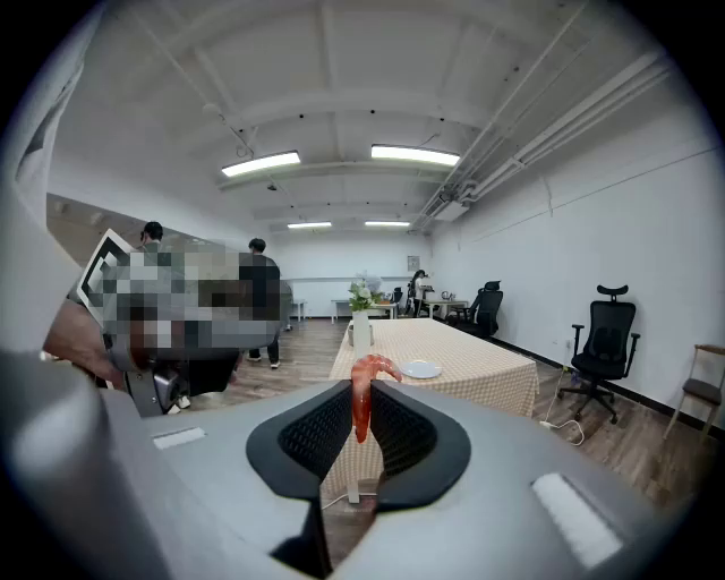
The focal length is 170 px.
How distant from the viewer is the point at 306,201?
4038mm

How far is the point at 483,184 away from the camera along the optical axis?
2223 mm

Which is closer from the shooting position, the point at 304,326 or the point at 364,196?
the point at 364,196

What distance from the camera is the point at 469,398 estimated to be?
474 millimetres

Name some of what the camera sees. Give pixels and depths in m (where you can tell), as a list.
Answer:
- orange-red shrimp (364,390)
- plate (421,370): 0.557 m

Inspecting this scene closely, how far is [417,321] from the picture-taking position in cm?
153.6

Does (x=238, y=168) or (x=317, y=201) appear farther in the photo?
(x=317, y=201)

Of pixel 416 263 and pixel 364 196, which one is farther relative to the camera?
pixel 416 263

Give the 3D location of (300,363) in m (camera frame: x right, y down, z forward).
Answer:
(-0.892, 1.021, 2.268)

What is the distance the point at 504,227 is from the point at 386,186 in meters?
2.606

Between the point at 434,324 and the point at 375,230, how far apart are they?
16.253 feet

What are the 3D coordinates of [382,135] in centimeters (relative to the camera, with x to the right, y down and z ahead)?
(31.1, -253.9, 219.3)

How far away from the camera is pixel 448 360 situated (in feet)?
2.070

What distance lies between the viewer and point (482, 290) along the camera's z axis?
3.001m

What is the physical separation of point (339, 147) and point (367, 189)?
137.3cm

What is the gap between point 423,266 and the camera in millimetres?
5854

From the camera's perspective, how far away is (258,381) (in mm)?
1691

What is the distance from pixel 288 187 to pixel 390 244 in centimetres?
363.2
